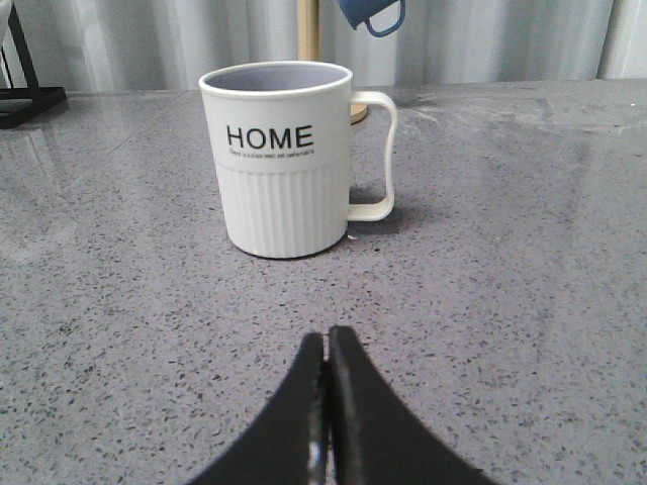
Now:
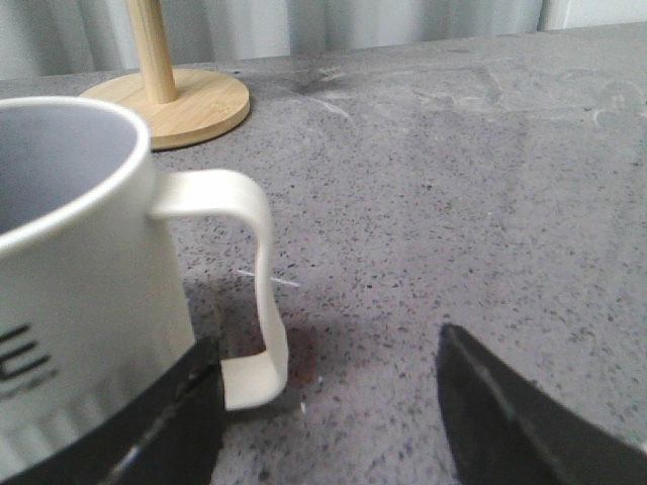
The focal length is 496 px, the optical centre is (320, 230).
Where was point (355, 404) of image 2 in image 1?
[426, 234]
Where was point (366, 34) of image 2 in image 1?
[455, 75]
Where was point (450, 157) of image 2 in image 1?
[505, 144]
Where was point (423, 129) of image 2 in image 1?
[489, 130]
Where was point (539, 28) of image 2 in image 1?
[598, 77]
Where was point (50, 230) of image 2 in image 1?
[326, 90]
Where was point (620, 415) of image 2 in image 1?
[574, 248]
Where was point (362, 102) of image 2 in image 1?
[447, 113]
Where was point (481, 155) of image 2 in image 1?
[528, 145]
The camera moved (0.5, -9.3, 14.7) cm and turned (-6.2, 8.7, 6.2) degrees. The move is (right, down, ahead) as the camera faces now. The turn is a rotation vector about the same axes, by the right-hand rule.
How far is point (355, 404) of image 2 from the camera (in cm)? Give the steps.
Match in image 1: (426, 234)
Lens distortion: small
Corrected for the turn = (426, 234) rotated by (6.2, -8.7, -6.2) degrees = (347, 173)
Shift in y = 173 - 404 = -231 px
Pixels from centre = 173 - 230 = -57 px
Depth = (focal length · move down - pixels from centre · move ahead) / shift = (496 · (-9.3) - (-57) · 14.7) / (-231) = (-4612.8 - (-837.9)) / (-231) = -3774.9 / (-231) = 16.3 cm
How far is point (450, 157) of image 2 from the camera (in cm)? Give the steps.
Match in image 1: (505, 144)
Lens distortion: small
Corrected for the turn = (505, 144) rotated by (6.2, -8.7, -6.2) degrees = (414, 77)
Shift in y = 77 - 157 = -80 px
Pixels from centre = 77 - 230 = -153 px
Depth = (focal length · move down - pixels from centre · move ahead) / shift = (496 · (-9.3) - (-153) · 14.7) / (-80) = (-4612.8 - (-2249.1)) / (-80) = -2363.7 / (-80) = 29.5 cm
